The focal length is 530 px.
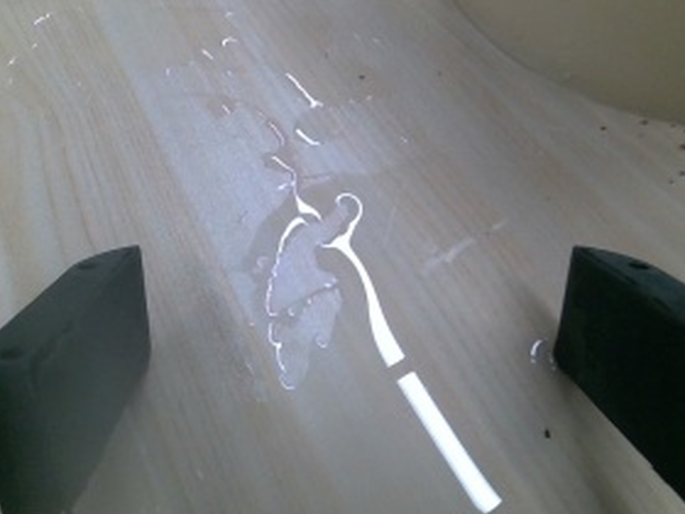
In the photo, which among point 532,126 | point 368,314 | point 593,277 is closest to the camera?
point 593,277

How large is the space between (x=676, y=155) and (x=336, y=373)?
0.319 feet

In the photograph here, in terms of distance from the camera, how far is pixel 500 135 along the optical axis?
0.431ft

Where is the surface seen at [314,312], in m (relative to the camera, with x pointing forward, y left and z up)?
(0.107, 0.006, -0.011)

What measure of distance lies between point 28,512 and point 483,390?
0.076 m

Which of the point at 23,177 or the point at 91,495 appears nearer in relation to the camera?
the point at 91,495

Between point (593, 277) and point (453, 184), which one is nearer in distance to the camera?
point (593, 277)

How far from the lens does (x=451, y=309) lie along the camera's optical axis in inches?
4.30

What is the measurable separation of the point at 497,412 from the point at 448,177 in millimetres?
53

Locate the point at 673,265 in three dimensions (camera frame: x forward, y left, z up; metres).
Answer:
(0.117, -0.070, -0.002)

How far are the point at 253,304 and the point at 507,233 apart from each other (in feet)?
0.187

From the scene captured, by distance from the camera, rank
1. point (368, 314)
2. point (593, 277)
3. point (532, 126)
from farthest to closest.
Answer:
1. point (532, 126)
2. point (368, 314)
3. point (593, 277)

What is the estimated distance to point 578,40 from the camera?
0.426 feet

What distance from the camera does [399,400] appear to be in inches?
3.95

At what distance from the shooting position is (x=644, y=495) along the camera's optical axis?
0.313 feet

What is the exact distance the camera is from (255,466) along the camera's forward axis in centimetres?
9.4

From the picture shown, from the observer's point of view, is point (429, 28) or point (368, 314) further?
point (429, 28)

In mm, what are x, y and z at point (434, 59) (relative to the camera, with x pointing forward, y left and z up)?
(142, -24, 53)

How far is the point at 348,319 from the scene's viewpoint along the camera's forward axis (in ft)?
0.351

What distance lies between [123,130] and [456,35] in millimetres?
93

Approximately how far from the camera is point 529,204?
0.401 feet

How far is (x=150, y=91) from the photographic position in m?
0.132
